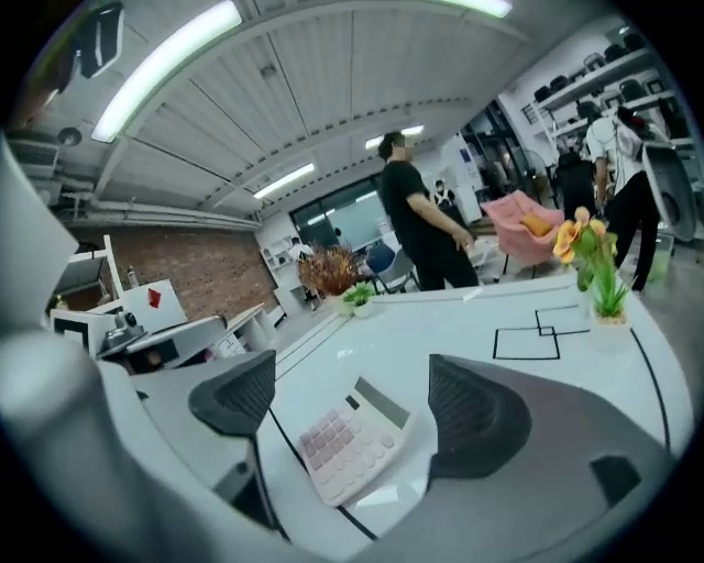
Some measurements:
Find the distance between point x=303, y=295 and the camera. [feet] 13.7
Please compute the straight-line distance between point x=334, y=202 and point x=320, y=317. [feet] 10.2
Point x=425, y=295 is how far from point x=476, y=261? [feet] 4.6
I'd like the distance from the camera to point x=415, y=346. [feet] 0.9
